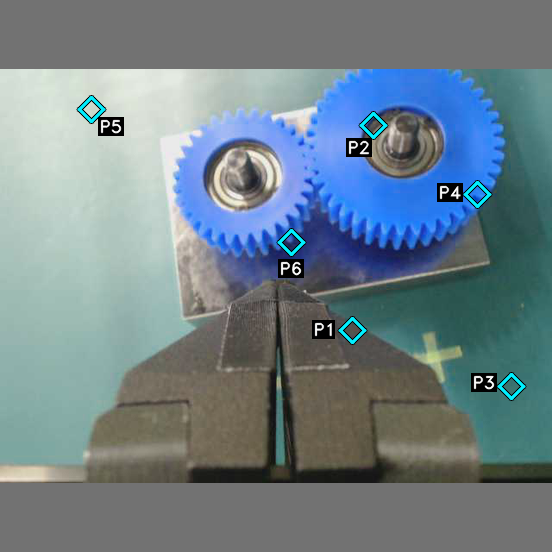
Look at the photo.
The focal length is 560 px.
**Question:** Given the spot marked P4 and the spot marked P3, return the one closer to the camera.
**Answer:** the spot marked P4

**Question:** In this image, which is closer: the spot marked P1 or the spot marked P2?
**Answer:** the spot marked P1

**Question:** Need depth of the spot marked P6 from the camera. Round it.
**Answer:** 27 cm

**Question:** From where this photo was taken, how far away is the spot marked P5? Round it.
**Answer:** 33 cm

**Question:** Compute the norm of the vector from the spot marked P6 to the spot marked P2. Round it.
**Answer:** 7 cm

